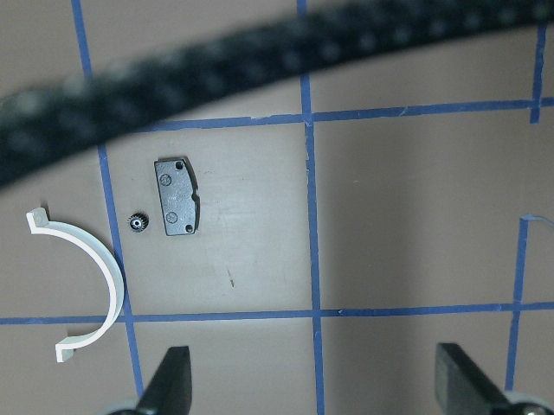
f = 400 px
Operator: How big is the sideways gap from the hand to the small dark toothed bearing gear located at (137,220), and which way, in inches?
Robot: 7.2in to the left.
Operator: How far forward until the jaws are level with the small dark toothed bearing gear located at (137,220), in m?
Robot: 0.318m.
